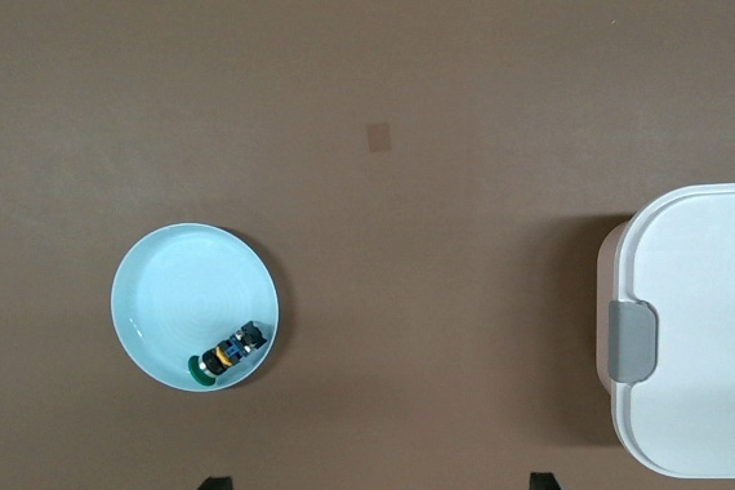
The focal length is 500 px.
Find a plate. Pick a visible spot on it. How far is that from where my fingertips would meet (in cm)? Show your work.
Where the fingertips would meet: at (385, 483), depth: about 16.4 cm
Plate: at (190, 283), depth: about 55.4 cm
Ahead = object depth - fingertip depth = 55.4 - 16.4 = 39.0 cm
Right of the fingertips: about -24.2 cm
Down from the fingertips: about -7.5 cm
Distance = sqrt(ahead^2 + right^2 + down^2) = sqrt(39.0^2 + (-24.2)^2 + (-7.5)^2) = 46.5 cm
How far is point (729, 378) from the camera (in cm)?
39.8
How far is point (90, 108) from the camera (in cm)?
53.8
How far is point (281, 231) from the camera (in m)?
0.55
